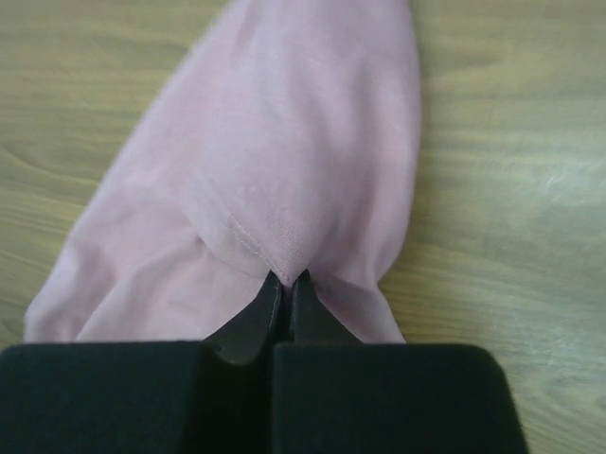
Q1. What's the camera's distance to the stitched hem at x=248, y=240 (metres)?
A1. 0.164 m

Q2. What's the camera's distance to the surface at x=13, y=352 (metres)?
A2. 0.035 m

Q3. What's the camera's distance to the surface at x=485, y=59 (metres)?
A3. 0.158 m

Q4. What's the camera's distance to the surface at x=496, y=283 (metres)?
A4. 0.164 m

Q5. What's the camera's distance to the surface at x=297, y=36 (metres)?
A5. 0.166 m

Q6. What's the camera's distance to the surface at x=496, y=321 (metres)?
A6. 0.165 m

